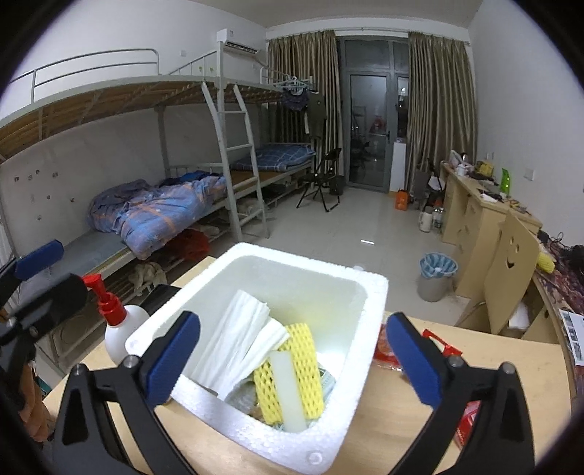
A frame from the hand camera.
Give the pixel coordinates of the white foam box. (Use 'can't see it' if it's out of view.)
255,420
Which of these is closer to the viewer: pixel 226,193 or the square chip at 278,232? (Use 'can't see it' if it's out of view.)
can't see it
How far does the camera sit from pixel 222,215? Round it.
Roughly 8 ft
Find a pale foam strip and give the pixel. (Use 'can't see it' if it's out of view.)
289,391
